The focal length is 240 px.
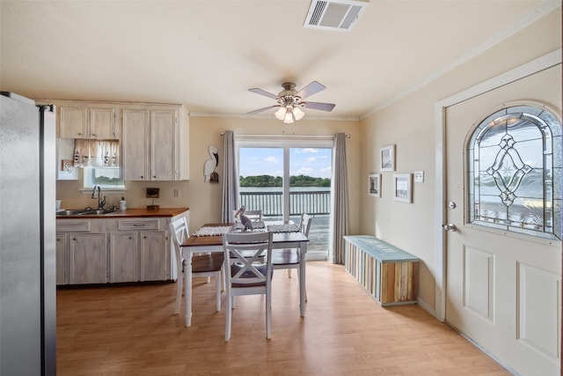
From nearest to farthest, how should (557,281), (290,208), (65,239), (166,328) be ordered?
(557,281)
(166,328)
(65,239)
(290,208)

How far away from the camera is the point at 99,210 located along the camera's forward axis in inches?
135

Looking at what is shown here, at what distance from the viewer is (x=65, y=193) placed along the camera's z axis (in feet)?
11.7

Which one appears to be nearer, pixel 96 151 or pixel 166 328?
pixel 166 328

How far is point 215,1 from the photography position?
1.50m

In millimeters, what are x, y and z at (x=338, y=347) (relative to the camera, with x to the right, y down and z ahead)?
(478, 1342, 1999)

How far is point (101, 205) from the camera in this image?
357 cm

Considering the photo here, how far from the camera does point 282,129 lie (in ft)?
13.3

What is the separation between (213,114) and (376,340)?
3700mm

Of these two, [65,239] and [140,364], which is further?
[65,239]

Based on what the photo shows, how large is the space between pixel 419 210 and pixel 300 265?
1.50m

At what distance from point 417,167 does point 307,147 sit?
74.9 inches

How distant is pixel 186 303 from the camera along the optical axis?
2.29 m

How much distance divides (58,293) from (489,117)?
4949 mm

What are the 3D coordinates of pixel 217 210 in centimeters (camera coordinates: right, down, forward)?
(-106, 37, 395)

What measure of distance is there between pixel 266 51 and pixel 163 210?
268 cm

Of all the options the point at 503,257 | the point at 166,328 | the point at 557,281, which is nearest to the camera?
the point at 557,281

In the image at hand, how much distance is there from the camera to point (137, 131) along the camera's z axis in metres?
3.44

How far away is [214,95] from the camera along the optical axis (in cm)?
316

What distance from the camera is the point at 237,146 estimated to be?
4.04m

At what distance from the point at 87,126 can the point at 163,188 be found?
1297 millimetres

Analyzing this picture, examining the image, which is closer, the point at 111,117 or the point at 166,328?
the point at 166,328

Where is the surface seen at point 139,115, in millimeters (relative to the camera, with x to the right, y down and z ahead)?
(-2059, -1045, 3438)
